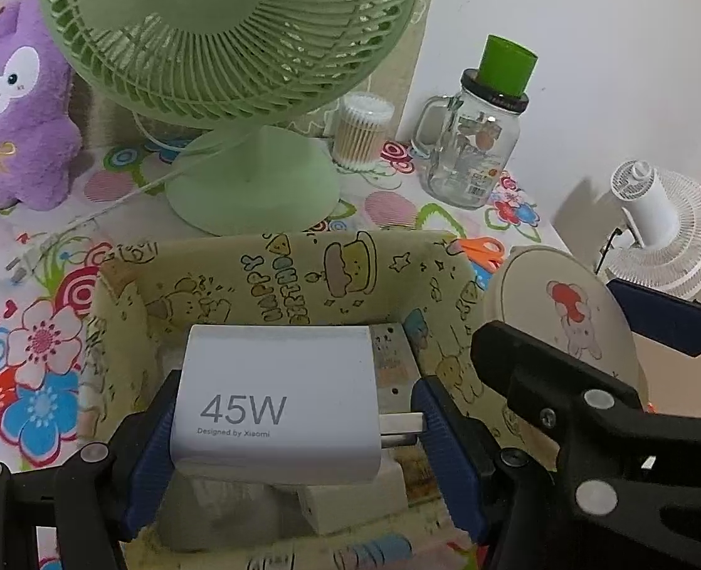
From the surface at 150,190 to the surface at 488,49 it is 35.4 cm.
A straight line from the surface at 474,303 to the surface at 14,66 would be 40.9 cm long.
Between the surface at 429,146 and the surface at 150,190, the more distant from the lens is the surface at 429,146.
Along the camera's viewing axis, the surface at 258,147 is 32.3 cm out.
